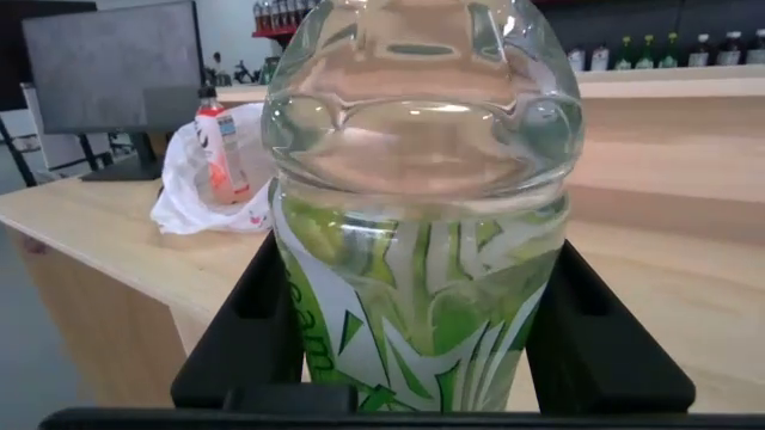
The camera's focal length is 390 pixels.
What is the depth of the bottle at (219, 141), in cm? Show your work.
Real span ~ 20.9 cm
Opposite edges: (205, 88), (235, 202)
Span in pixels = sqrt((235 - 205)**2 + (202 - 88)**2) = 118 px
Distance = focal length * real span / span in pixels = 390 * 20.9 / 118 = 69.1 cm
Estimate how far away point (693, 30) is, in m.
1.691
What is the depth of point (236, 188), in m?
0.738
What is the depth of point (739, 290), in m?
0.368
